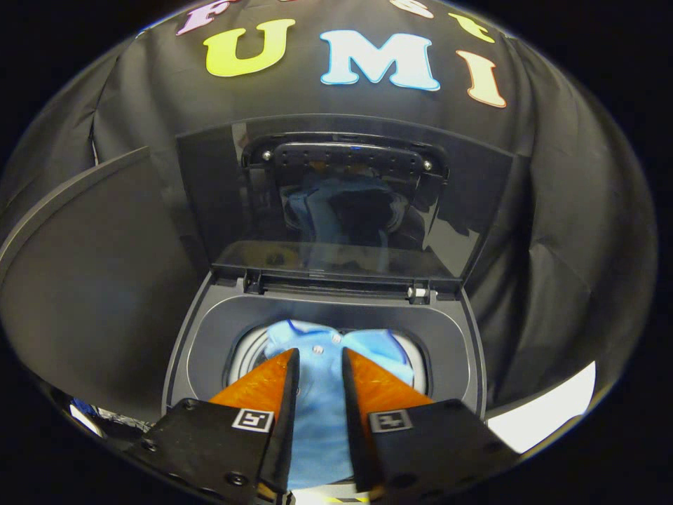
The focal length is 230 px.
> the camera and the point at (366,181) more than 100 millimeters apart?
Yes
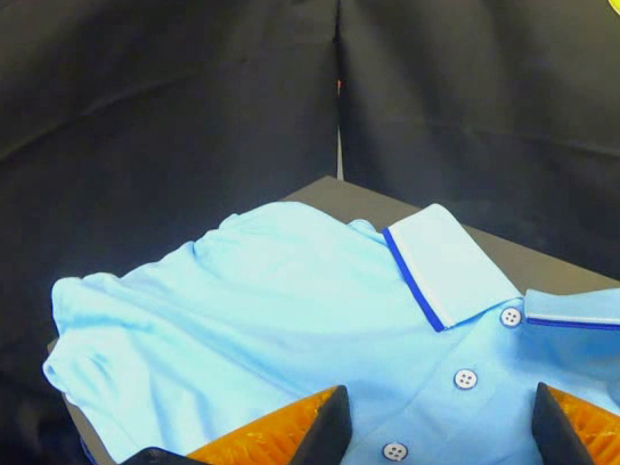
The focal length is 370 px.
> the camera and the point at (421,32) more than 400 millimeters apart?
Yes
